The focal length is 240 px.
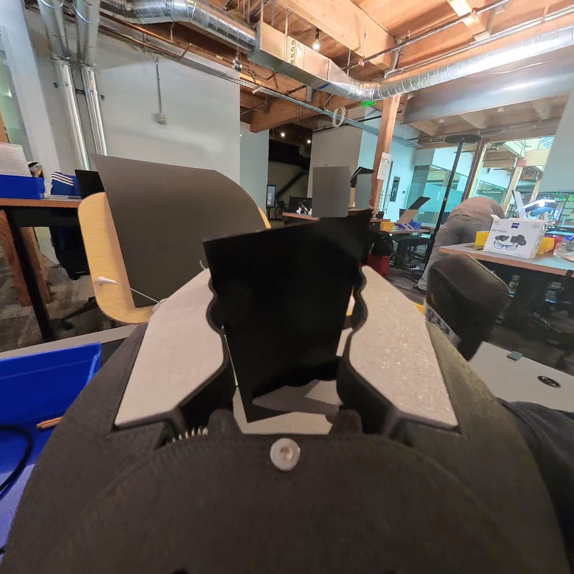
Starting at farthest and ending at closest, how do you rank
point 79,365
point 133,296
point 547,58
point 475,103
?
1. point 475,103
2. point 547,58
3. point 79,365
4. point 133,296

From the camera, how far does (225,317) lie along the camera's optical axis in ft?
0.407

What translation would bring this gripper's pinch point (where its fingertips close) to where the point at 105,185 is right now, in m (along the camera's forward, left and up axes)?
(0.267, 0.309, 0.162)

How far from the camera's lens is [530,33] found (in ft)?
8.143

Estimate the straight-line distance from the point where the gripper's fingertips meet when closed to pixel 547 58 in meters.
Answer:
4.838

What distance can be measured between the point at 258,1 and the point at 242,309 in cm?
477.1

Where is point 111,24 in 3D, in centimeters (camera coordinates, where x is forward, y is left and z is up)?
(287.1, 209.0, 313.1)

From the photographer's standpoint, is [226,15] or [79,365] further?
[226,15]

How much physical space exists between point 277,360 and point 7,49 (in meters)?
4.313

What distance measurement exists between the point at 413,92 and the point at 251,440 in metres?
5.646

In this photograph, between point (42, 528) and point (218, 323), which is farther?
point (218, 323)

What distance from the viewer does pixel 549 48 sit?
2450mm

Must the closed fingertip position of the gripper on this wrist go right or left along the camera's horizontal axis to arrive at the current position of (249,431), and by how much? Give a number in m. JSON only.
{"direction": "left", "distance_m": 0.056}

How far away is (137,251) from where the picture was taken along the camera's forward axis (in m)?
0.372

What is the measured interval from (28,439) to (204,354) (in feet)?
1.446

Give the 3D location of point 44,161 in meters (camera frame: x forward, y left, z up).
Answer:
(2.773, 2.790, 1.444)

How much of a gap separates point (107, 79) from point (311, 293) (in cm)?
492.8

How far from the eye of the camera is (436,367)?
0.071 metres

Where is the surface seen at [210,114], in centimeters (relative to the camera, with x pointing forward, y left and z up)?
(417.0, 132.8, 298.4)

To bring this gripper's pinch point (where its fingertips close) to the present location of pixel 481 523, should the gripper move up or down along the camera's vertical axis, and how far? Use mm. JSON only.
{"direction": "down", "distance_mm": 50}

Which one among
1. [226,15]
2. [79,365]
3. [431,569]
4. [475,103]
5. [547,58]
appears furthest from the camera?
[475,103]

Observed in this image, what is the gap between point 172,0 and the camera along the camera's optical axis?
233.7 centimetres

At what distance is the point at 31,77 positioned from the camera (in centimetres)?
254.3

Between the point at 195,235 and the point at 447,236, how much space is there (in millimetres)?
3104

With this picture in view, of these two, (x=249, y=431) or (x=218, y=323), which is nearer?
(x=218, y=323)

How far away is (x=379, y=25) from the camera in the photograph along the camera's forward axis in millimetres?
3465

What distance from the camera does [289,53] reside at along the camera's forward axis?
3009mm
